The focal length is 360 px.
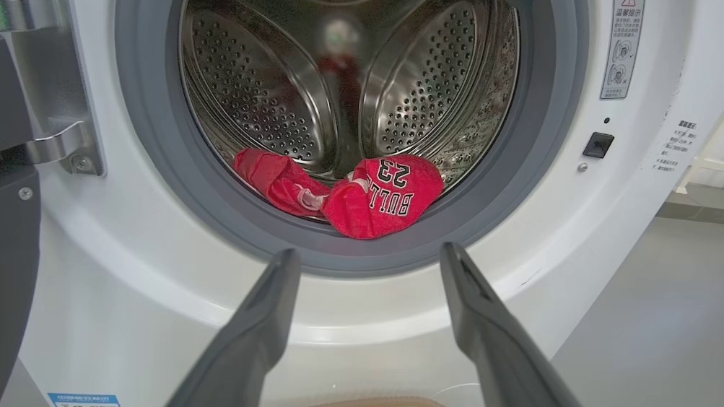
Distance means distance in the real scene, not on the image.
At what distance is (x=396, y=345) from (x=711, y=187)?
1.615 meters

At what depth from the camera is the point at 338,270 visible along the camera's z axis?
0.327 meters

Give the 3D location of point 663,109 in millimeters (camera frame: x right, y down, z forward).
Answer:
(238, -75, 258)

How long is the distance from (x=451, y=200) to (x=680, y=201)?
1285 mm

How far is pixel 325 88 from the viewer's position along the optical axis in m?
0.519

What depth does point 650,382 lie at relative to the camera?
0.628 m

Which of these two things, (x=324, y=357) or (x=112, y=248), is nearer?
(x=112, y=248)

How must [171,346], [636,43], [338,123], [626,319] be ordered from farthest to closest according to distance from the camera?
1. [626,319]
2. [338,123]
3. [171,346]
4. [636,43]

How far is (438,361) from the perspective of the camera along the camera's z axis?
0.403m

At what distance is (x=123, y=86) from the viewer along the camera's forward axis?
8.47 inches

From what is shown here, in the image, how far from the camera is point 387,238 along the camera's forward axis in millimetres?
353

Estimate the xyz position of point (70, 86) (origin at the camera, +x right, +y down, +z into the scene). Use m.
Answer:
(-0.173, -0.069, 0.207)

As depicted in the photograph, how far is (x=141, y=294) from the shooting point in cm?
28.5

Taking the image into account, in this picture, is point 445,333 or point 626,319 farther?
point 626,319

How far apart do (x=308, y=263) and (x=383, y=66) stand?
1.068ft

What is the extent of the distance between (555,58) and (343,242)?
0.236m

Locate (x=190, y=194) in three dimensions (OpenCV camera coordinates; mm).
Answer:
(-125, -6, 261)

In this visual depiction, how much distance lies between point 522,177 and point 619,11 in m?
0.139

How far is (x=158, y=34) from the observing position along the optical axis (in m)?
0.202

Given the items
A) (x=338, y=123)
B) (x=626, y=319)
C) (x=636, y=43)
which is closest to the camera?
(x=636, y=43)

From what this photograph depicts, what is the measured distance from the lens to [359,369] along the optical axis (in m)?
0.389

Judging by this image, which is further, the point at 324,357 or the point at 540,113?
the point at 324,357

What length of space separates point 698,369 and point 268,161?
3.045ft
